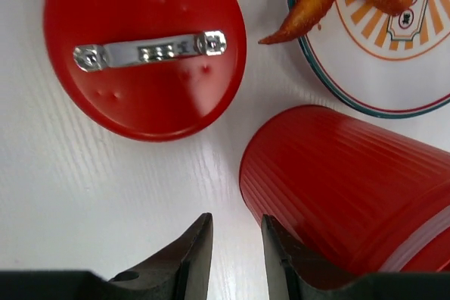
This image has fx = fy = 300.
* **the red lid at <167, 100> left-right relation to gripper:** left
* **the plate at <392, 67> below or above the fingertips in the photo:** above
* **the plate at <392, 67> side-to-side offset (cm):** right by 11
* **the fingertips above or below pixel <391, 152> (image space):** below
